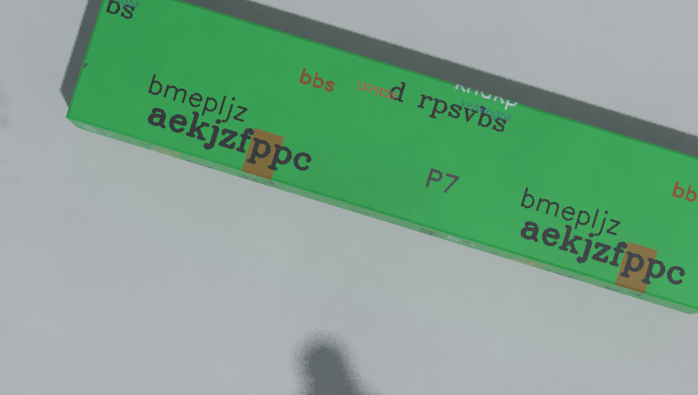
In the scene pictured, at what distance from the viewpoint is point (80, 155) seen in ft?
2.964

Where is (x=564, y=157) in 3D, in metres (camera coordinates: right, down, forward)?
(0.067, -0.013, 0.864)

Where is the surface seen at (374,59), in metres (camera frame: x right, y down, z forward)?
(0.008, -0.043, 0.866)

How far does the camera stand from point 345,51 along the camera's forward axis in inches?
34.10

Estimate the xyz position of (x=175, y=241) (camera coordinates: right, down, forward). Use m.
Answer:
(-0.057, 0.014, 0.901)

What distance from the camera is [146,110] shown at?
86.5 centimetres

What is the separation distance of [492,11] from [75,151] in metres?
0.144

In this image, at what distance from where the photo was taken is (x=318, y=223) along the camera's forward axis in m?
0.902

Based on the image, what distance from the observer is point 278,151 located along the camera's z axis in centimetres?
86.4

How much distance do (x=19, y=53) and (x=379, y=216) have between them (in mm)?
131

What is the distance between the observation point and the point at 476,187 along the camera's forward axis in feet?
2.831

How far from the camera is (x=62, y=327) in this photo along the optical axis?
35.43 inches

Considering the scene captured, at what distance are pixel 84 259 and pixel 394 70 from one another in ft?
0.403

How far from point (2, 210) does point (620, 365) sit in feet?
0.682

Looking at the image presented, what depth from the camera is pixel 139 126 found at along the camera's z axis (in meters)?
0.864

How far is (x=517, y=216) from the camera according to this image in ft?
2.829

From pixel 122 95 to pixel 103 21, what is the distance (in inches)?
0.94
